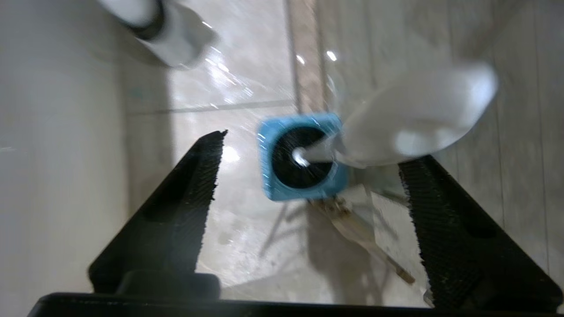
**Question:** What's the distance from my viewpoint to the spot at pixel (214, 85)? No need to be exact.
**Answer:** 0.50 meters

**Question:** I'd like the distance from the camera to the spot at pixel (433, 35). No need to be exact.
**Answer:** 0.52 meters

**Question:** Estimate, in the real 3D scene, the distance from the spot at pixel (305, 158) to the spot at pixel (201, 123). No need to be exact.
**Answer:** 0.24 meters

